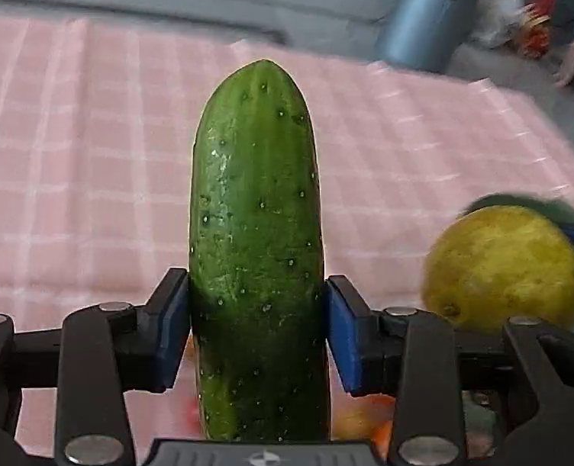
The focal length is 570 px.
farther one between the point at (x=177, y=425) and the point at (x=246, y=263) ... the point at (x=177, y=425)
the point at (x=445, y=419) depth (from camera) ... 7 centimetres
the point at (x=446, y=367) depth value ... 8 centimetres
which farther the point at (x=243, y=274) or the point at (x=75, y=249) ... the point at (x=75, y=249)
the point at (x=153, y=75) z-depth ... 50 centimetres
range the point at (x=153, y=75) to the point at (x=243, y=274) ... 41 centimetres
